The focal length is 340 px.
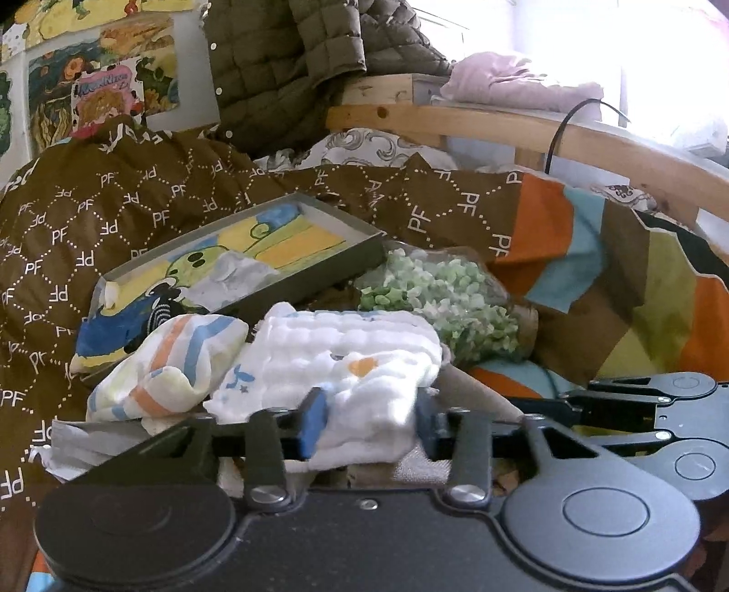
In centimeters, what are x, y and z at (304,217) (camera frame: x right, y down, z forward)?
(-10.3, -15.2, 51.8)

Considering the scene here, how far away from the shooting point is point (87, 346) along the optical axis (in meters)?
0.278

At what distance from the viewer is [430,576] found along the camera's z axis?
39 millimetres

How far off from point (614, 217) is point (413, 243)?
243 millimetres

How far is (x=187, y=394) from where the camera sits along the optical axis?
183 mm

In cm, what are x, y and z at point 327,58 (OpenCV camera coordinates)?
(-8.6, -53.5, 56.0)

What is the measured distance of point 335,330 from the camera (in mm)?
196

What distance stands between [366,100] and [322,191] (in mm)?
280

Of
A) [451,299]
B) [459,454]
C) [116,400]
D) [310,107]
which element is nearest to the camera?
[459,454]

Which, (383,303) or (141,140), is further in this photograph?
(141,140)

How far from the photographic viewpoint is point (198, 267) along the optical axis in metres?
0.440

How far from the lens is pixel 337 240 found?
0.430 m

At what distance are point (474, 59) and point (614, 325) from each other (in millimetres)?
484

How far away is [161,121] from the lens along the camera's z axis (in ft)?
2.707

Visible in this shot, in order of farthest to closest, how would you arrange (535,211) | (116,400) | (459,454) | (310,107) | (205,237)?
1. (310,107)
2. (205,237)
3. (535,211)
4. (116,400)
5. (459,454)

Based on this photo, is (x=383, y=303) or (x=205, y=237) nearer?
(x=383, y=303)

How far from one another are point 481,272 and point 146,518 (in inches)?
11.58

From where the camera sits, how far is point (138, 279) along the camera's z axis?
1.409ft

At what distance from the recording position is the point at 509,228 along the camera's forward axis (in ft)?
1.210

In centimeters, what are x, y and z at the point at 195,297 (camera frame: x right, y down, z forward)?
(-18.0, -1.8, 32.0)

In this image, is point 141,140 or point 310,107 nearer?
point 141,140

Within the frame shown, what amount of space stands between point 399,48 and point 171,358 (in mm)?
878

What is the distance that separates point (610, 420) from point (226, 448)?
0.601 feet
